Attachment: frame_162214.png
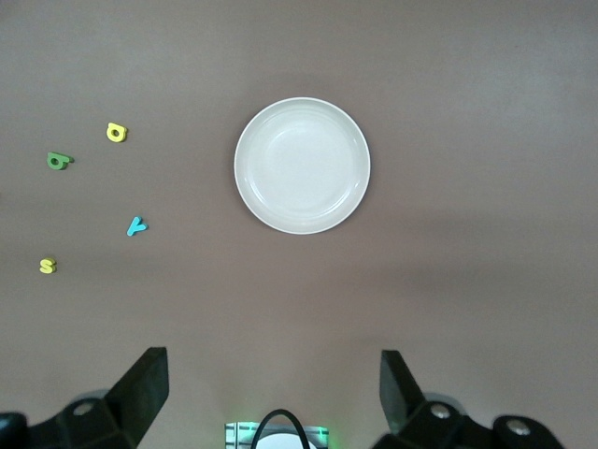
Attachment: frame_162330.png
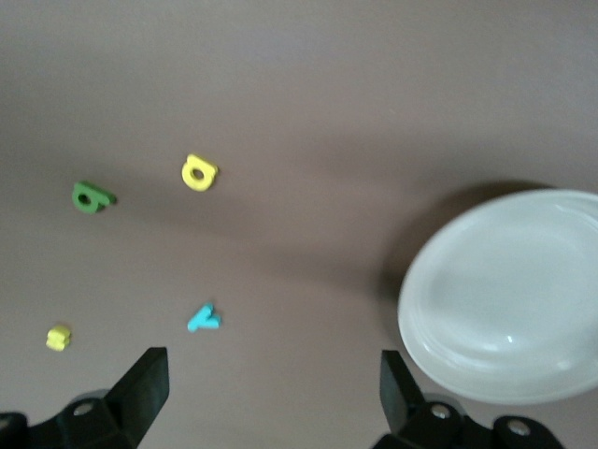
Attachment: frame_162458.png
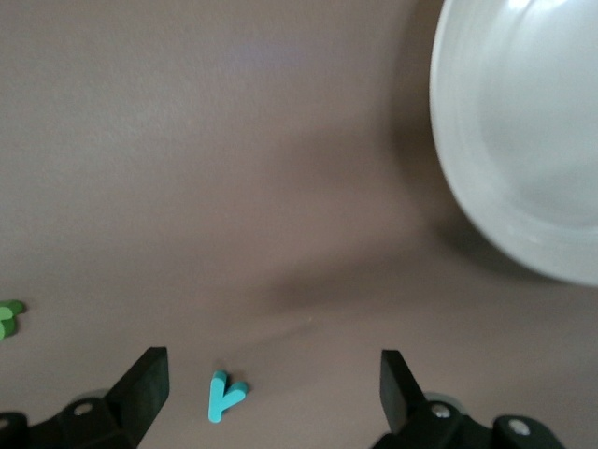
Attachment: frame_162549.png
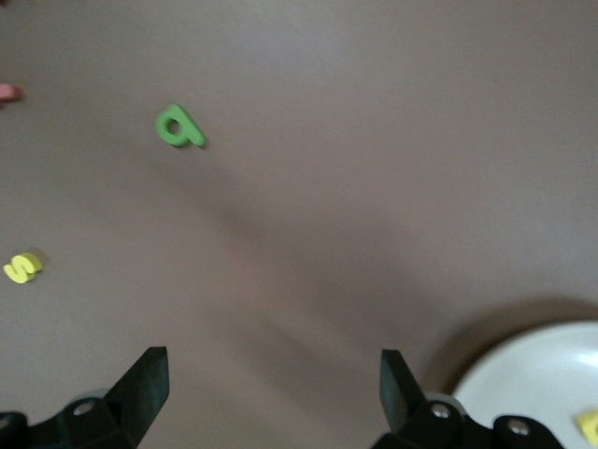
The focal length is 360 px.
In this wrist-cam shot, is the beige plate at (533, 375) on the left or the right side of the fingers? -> Right.
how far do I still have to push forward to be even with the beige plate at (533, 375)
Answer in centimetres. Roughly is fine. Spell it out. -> Ten centimetres.
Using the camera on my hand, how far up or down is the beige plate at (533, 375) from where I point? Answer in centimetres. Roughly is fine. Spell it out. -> Seven centimetres down.
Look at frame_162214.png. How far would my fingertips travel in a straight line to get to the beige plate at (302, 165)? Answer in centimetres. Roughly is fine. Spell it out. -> Forty-one centimetres.
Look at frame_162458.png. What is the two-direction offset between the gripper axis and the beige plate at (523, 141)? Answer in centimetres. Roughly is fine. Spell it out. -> Twelve centimetres right, ten centimetres up.
